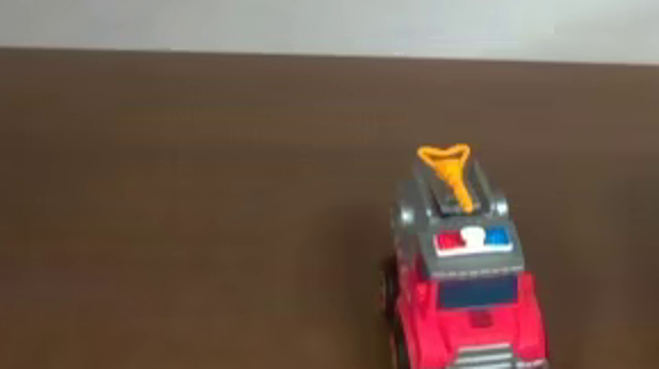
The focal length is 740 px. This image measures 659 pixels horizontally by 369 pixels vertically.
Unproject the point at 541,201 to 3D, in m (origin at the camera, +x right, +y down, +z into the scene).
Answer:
(0.126, 0.010, 0.428)

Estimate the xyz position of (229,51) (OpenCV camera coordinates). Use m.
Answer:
(-0.084, -0.115, 0.644)

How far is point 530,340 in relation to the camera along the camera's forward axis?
0.939 ft

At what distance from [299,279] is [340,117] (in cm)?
18.0

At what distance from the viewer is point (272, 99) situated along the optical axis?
1.836ft

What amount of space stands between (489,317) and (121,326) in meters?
0.174

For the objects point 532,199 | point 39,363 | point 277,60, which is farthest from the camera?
point 277,60

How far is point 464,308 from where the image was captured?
296mm

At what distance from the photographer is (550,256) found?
384mm

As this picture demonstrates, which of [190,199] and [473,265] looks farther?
[190,199]

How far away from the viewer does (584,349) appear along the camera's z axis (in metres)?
0.327

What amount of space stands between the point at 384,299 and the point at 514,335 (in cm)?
8.4

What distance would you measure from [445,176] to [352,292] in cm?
8.3

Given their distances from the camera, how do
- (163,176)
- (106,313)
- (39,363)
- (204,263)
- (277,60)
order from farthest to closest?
(277,60) > (163,176) > (204,263) > (106,313) > (39,363)

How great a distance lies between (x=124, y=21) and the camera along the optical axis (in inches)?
25.48

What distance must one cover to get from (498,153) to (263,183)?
152 millimetres

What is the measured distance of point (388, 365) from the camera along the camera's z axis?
328 mm

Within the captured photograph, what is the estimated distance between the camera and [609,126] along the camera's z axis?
49.9 cm

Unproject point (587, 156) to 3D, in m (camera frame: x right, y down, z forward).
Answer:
(0.168, -0.018, 0.467)

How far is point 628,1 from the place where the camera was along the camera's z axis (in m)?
0.560

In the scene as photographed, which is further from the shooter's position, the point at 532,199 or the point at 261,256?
the point at 532,199

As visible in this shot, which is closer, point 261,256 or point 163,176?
point 261,256

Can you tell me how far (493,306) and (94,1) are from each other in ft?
1.577
